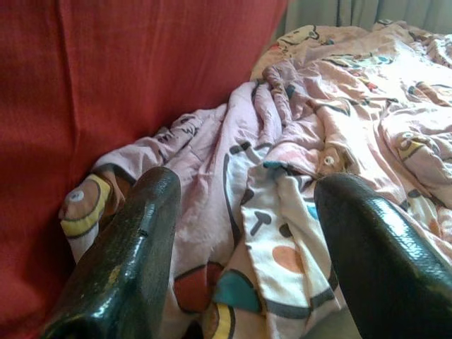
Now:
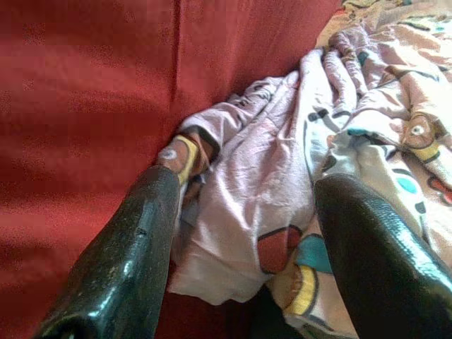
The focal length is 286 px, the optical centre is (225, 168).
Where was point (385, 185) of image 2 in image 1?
[298, 215]
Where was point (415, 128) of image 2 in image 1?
[327, 158]
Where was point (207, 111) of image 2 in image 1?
[126, 148]
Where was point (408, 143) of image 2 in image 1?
[321, 172]
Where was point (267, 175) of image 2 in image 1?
[185, 211]
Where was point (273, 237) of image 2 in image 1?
[192, 276]
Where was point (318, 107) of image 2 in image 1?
[241, 140]
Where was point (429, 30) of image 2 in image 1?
[347, 66]
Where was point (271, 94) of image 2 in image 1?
[196, 128]
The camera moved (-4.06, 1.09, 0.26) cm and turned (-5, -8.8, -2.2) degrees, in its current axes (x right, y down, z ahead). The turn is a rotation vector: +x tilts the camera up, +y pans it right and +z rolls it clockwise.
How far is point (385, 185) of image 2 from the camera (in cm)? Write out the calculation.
Same point in image 1: (298, 215)
Lens distortion: small
Without the rotation = (298, 215) rotated by (5, 8.8, 2.2) degrees = (344, 195)
Parallax in x = 344 - 385 = -41 px
Pixels from centre = 344 - 225 = 119 px
Depth = (focal length * move right - pixels from centre * move ahead) / parallax = (286 * (-4.06) - 119 * 0.26) / (-41) = (-1161.16 - 30.94) / (-41) = -1192.1 / (-41) = 29.1 cm
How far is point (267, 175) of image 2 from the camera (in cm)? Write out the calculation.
Same point in image 1: (185, 211)
Lens distortion: small
Without the rotation = (185, 211) rotated by (5, 8.8, 2.2) degrees = (228, 185)
Parallax in x = 228 - 267 = -39 px
Pixels from centre = 228 - 225 = 3 px
Depth = (focal length * move right - pixels from centre * move ahead) / parallax = (286 * (-4.06) - 3 * 0.26) / (-39) = (-1161.16 - 0.78) / (-39) = -1161.94 / (-39) = 29.8 cm
